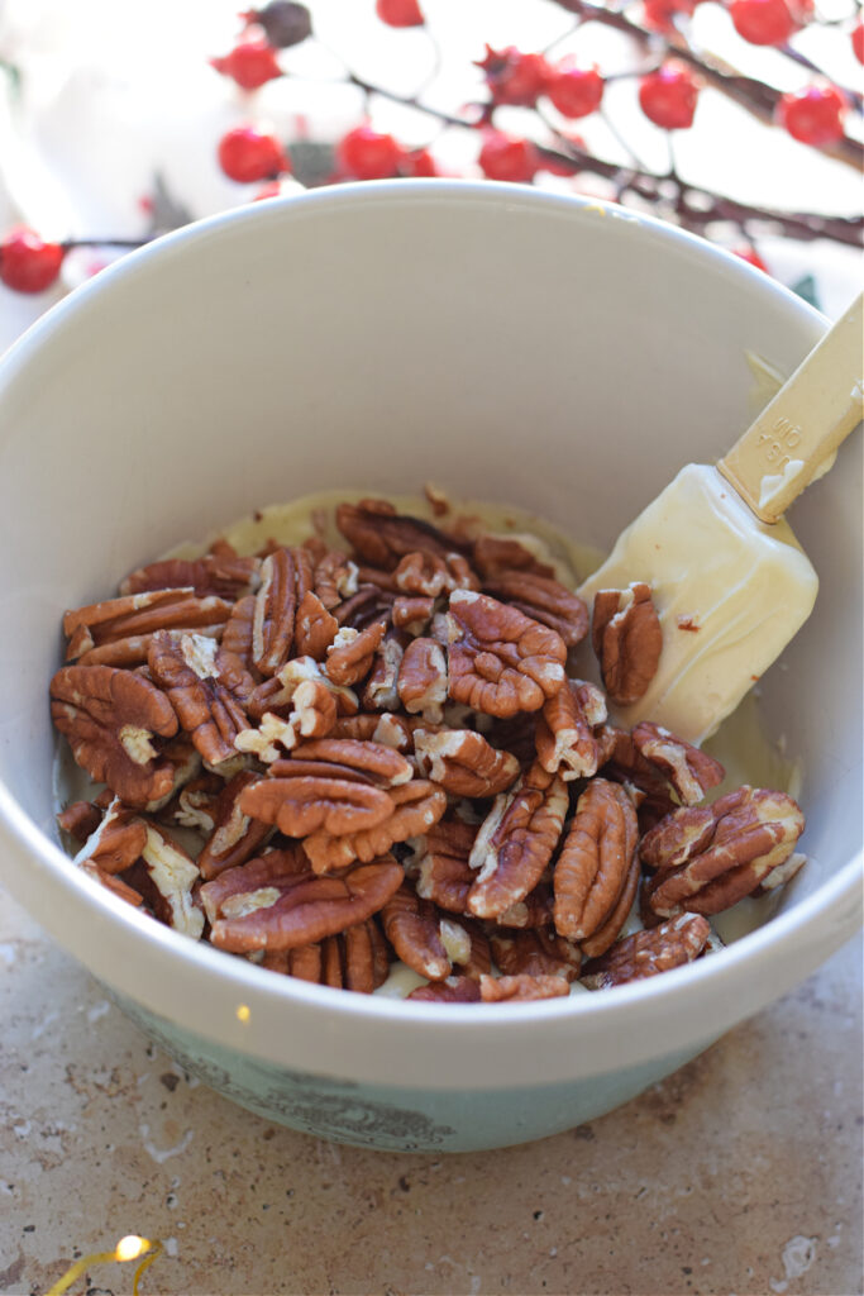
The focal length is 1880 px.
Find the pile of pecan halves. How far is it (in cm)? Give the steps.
Pixel: (397, 765)
Endpoints: (56, 682), (797, 863)
Span in pixels = √((797 − 56)² + (863 − 682)²) = 763 px
Real span ≈ 13.6 cm
Distance = focal length × real span / span in pixels = 1880 × 13.6 / 763 = 33.5 cm
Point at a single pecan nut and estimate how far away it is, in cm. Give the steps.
Pixel: (294, 904)
Endpoints: (211, 919), (400, 882)
Span in pixels = √((400 − 211)² + (919 − 882)²) = 193 px
Real span ≈ 3.2 cm
Distance = focal length × real span / span in pixels = 1880 × 3.2 / 193 = 31.2 cm
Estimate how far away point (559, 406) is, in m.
0.384
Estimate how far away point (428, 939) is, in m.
0.320
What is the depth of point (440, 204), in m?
0.354
